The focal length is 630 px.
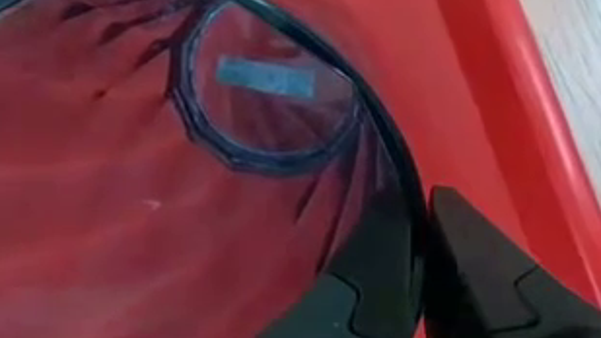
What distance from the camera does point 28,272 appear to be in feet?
0.461

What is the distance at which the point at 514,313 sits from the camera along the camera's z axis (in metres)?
0.064

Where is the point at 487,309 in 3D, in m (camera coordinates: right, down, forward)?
(0.020, 0.015, 0.066)

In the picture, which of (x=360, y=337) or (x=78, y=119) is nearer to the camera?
(x=360, y=337)

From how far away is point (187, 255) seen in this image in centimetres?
15.0

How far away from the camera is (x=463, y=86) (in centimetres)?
19.7

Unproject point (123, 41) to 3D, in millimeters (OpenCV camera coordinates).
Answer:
(-41, -30, 146)

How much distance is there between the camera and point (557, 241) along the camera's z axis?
0.184 m

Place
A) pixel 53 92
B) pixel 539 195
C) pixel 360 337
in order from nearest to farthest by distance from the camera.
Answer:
pixel 360 337
pixel 53 92
pixel 539 195

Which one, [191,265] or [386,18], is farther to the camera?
[386,18]

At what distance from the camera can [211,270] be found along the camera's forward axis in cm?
15.0

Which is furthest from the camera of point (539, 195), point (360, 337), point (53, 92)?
point (539, 195)

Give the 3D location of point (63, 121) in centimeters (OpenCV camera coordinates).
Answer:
(-5.3, -1.1, 14.5)

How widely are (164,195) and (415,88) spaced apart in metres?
0.091

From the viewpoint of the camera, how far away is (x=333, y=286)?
70mm

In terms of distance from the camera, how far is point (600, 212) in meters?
0.173

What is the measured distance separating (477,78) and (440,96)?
0.043 feet

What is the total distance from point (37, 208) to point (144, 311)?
33mm

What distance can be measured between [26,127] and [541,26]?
0.489 feet

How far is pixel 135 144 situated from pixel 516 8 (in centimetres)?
11.1

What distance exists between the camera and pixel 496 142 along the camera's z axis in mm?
193

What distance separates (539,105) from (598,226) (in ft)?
0.122
